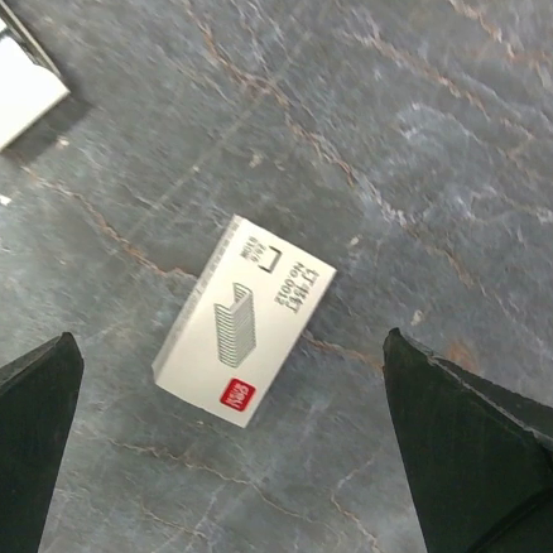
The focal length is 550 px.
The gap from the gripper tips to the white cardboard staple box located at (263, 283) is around 20 mm.
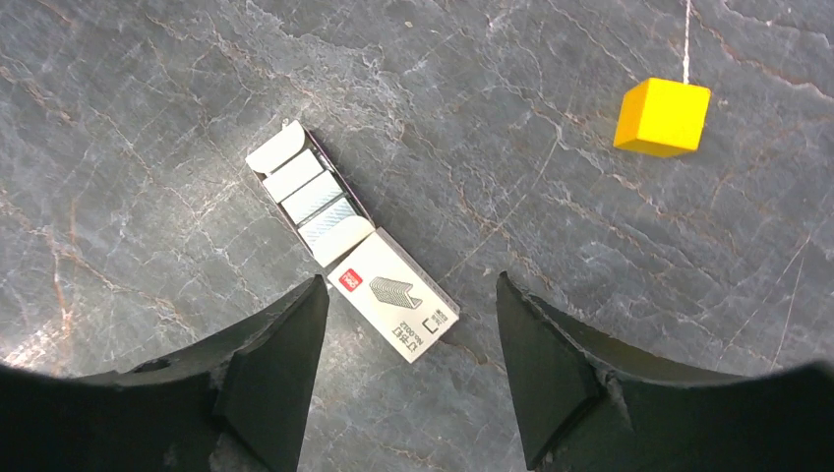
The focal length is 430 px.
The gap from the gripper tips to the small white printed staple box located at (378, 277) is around 40 mm.
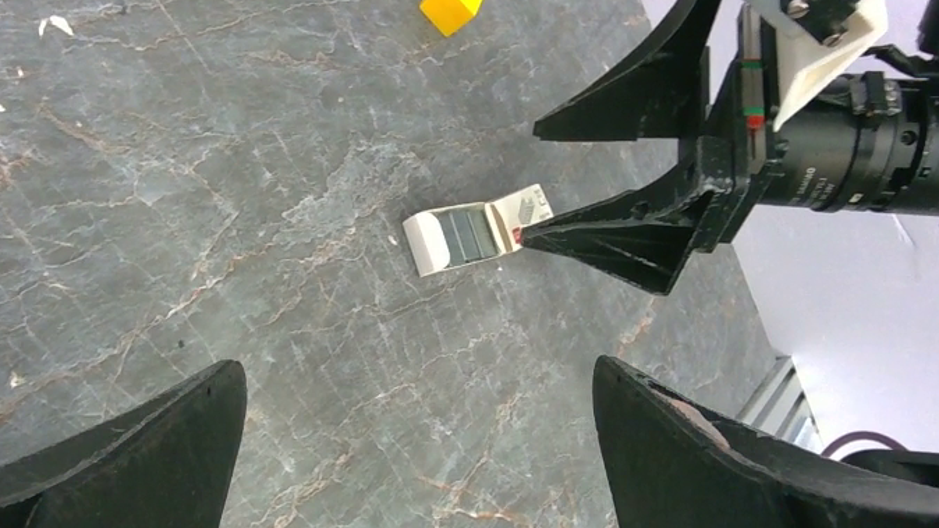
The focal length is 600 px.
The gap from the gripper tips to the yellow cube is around 280 mm.
